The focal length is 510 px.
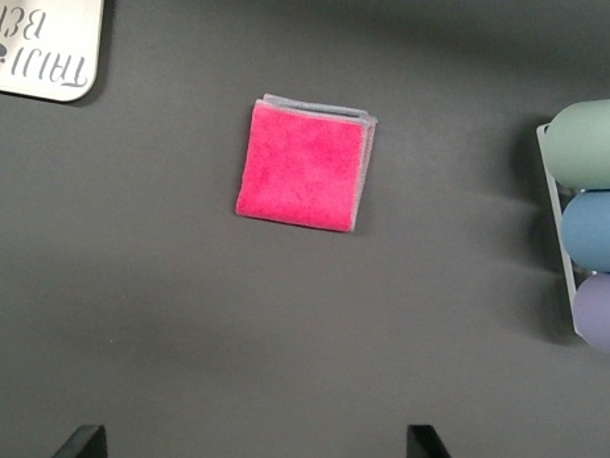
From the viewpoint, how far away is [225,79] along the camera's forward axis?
52.6 centimetres

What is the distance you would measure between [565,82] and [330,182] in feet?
0.829

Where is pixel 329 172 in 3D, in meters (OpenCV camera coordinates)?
(0.024, -0.056, 0.518)

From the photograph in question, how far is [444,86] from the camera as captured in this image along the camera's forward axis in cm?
52.6

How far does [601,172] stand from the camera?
424 mm

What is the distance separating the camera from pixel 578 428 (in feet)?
1.840

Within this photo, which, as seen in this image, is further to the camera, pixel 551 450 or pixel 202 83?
pixel 551 450

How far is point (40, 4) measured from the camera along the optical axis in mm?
516

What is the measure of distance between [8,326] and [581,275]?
62.0 centimetres

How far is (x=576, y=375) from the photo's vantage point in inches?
21.85

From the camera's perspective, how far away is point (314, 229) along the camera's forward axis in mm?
541

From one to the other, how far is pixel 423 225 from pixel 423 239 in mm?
15

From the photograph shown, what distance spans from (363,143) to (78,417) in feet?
1.448

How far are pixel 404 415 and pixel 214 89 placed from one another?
0.406 meters

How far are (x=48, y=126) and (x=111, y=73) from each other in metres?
0.088

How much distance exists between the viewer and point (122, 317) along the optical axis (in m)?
0.551

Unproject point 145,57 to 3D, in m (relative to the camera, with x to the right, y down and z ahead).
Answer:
(-0.162, -0.174, 0.524)

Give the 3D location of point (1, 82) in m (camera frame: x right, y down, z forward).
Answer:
(-0.315, -0.152, 0.523)

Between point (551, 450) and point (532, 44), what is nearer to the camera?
point (532, 44)

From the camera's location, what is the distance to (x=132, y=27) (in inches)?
20.51
